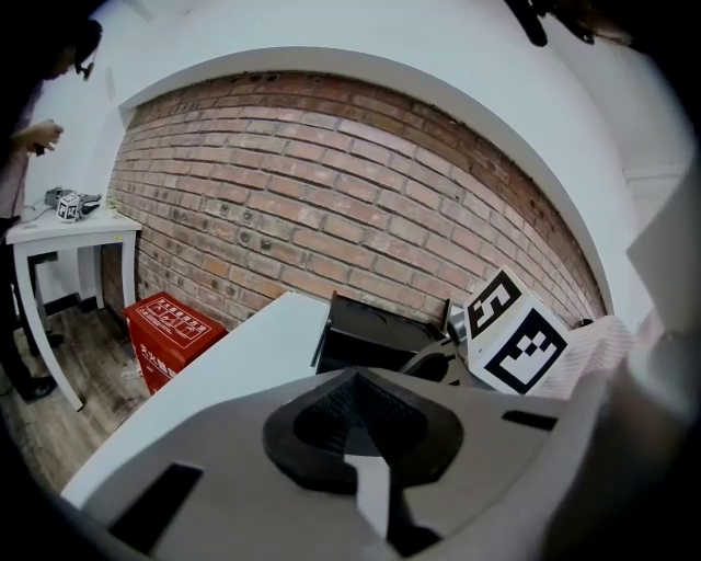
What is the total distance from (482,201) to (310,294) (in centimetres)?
61.0

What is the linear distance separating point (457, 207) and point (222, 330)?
0.85 m

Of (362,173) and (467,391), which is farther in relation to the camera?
(362,173)

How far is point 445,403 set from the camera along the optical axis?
2.37 inches

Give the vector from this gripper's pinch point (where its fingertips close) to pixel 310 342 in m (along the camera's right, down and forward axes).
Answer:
(-0.085, 0.058, 0.178)

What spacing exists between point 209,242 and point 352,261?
1.518ft

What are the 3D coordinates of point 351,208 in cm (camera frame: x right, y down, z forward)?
(-0.5, -19.7, 42.1)

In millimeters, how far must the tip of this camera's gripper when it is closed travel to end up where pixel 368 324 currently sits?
150

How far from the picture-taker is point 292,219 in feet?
1.39

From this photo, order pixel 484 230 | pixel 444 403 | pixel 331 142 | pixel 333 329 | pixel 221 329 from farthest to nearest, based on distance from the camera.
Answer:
1. pixel 221 329
2. pixel 484 230
3. pixel 331 142
4. pixel 333 329
5. pixel 444 403

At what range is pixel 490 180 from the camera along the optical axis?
39.9 cm

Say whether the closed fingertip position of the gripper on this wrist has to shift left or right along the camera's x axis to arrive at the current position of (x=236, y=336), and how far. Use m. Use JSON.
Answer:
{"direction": "left", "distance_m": 0.185}

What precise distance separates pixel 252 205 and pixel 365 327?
0.46 meters

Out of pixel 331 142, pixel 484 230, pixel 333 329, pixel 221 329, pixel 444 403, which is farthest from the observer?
pixel 221 329

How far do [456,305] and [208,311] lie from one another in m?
0.83

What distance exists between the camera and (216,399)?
11.8 cm

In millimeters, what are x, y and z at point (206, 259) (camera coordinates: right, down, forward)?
(-479, -75, 435)

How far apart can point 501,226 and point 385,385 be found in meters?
0.64

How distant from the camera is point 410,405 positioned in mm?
62

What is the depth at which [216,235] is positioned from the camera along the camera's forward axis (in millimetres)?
422

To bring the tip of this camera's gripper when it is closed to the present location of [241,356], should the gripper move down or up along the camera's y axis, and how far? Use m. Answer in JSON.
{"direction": "down", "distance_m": 0.048}

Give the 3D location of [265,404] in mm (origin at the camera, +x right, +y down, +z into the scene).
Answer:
(-41, 58, 62)

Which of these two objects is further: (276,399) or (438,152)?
(438,152)

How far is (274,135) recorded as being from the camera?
369mm

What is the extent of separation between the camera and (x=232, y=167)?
0.38 m

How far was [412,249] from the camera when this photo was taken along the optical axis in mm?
445

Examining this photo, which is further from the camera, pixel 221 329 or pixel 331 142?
pixel 221 329
